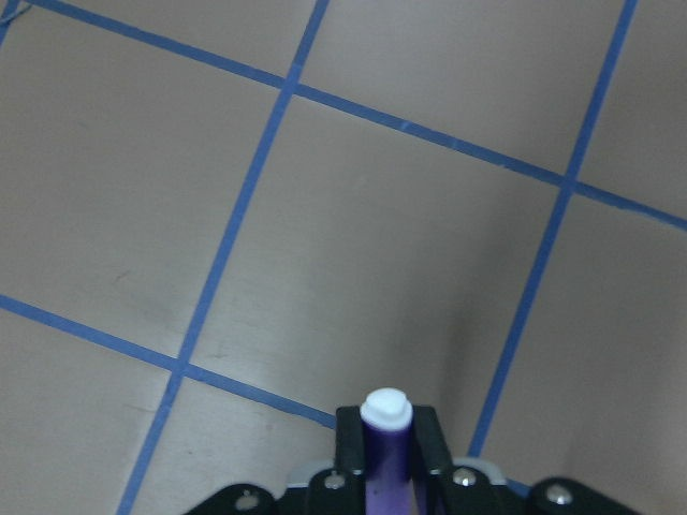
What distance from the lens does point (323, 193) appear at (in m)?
0.402

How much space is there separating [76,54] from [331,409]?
1.171 ft

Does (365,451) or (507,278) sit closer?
(365,451)

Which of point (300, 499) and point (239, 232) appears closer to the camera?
point (300, 499)

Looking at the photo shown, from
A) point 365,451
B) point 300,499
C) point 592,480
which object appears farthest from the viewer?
point 592,480

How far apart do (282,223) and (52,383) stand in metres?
0.220

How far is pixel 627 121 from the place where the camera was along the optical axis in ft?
1.335

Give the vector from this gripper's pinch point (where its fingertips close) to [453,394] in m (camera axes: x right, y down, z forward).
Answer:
(0.072, 0.048, 0.231)

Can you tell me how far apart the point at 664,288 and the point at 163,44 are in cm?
45.3

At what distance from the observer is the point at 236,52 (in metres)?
0.411

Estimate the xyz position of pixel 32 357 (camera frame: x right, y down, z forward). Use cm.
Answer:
(-24.8, 7.8, 39.2)

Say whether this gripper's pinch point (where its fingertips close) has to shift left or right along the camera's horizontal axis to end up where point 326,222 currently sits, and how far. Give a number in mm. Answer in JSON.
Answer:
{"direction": "left", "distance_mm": 28}

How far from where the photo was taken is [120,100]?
40.7 cm

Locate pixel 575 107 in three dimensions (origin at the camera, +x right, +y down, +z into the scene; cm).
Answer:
(18.8, -12.4, 40.7)

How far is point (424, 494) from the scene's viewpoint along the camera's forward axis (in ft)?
0.354

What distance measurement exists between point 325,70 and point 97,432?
0.342 metres

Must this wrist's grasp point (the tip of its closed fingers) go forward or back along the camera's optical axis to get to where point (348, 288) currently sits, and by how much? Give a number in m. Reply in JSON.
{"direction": "forward", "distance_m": 0.236}

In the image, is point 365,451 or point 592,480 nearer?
point 365,451

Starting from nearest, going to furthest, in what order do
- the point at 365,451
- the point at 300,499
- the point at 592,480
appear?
the point at 300,499 < the point at 365,451 < the point at 592,480

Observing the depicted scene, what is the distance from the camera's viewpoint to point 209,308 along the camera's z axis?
39.5cm

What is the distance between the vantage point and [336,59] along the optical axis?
1.345 ft

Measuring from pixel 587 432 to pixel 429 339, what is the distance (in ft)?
0.468

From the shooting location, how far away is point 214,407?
39.0 cm

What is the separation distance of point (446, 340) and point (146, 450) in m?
0.249

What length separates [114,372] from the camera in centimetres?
39.1

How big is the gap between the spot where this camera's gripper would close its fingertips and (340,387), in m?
0.236

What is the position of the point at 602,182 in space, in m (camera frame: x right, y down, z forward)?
(0.208, -0.062, 0.403)
